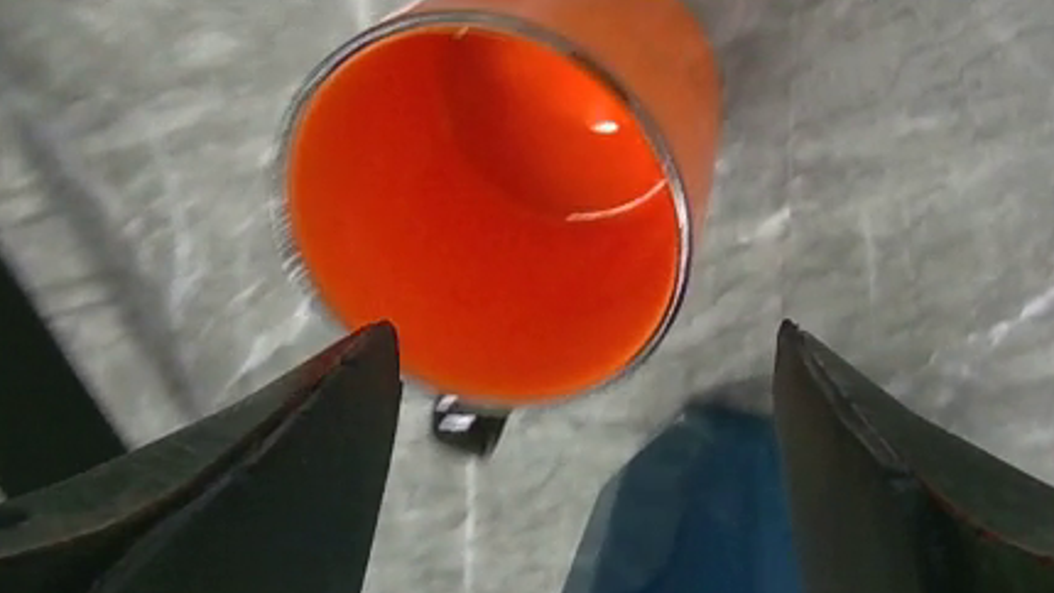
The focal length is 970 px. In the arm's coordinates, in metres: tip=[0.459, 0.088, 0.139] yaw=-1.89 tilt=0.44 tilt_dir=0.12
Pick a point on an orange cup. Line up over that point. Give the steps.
Orange cup: pixel (501, 153)
Where the gripper would land: (693, 87)
Offset right in the picture: about -0.053 m
Offset up in the picture: about -0.020 m
Picture right, in the arm's axes = (cos(yaw), sin(yaw)) = (cos(-1.89), sin(-1.89)) = (-0.314, -0.949)
Picture up, in the arm's axes = (-sin(yaw), cos(yaw)) = (0.949, -0.314)
Move = offset right * picture right + offset up * picture up = -0.053 * (-0.314, -0.949) + (-0.020) * (0.949, -0.314) = (-0.002, 0.057) m
New position = tip + move = (0.459, 0.088) + (-0.002, 0.057) = (0.457, 0.145) m
Distance to move = sqrt((-0.002)^2 + 0.057^2) = 0.057 m
Lined up before moving (within 0.02 m)? 0.057 >= 0.02, so no
